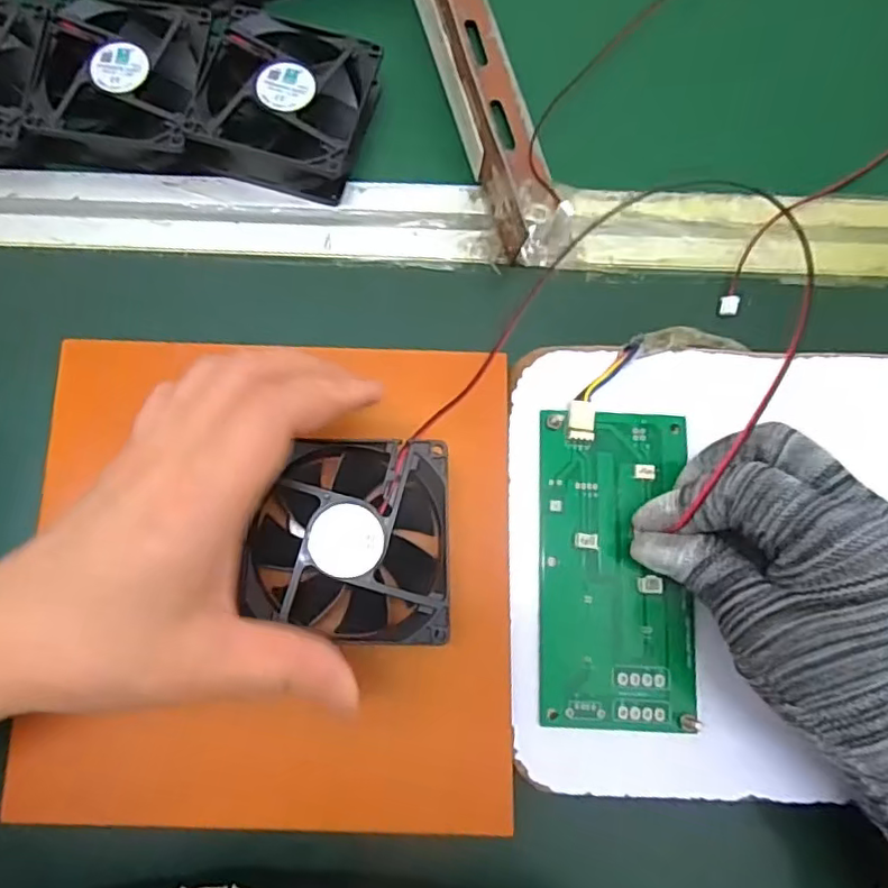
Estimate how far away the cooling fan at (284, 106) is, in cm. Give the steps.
Edges: (199, 83), (368, 127)
True size ≈ 8.9 cm
Size in pixels = sqrt((368 - 199)^2 + (127 - 83)^2) = 175 px
Focal length ≈ 640 px
Depth = focal length * true size / size in pixels = 640 * 8.9 / 175 = 32.5 cm
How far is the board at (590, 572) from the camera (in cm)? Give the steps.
Edges: (615, 412), (615, 731)
True size ≈ 13.7 cm
Size in pixels = 731 - 412 = 319 px
Depth = focal length * true size / size in pixels = 640 * 13.7 / 319 = 27.5 cm
